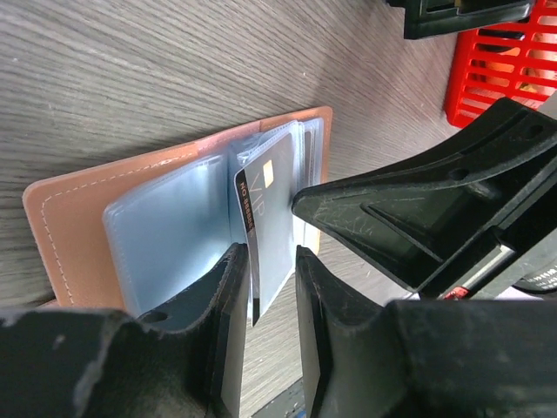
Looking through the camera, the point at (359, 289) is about 39 centimeters away.
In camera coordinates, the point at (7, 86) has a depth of 8 centimeters.
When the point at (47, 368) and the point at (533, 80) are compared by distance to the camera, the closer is the point at (47, 368).
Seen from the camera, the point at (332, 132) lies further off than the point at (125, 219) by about 11 centimeters.
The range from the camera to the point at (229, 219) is 16 centimeters.
